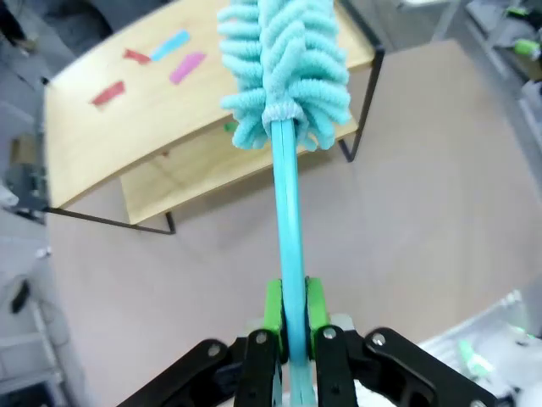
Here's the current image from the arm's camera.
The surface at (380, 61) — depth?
269 millimetres
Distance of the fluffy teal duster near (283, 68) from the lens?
111 millimetres
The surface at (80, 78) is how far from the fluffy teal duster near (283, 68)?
358 millimetres
